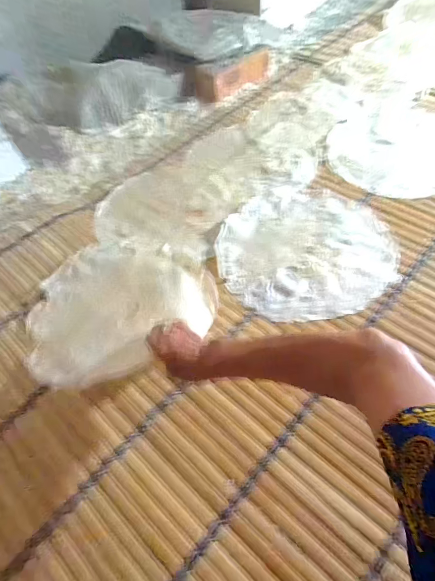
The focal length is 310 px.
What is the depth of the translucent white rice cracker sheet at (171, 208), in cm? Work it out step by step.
Opposite edges: (103, 200), (223, 220)
Real span ≈ 28.5 cm
Span in pixels = √((223 − 103)² + (220 − 200)²) = 122 px
Distance from the camera = focal length × real span / span in pixels = 310 × 28.5 / 122 = 72.4 cm
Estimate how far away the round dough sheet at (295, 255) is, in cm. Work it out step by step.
Opposite edges: (214, 253), (399, 253)
Real span ≈ 37.6 cm
Span in pixels = 399 − 214 = 185 px
Distance from the camera = focal length × real span / span in pixels = 310 × 37.6 / 185 = 63.0 cm
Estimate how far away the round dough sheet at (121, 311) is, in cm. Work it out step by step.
Opposite edges: (27, 316), (215, 316)
Real span ≈ 34.6 cm
Span in pixels = 215 − 27 = 188 px
Distance from the camera = focal length × real span / span in pixels = 310 × 34.6 / 188 = 57.1 cm
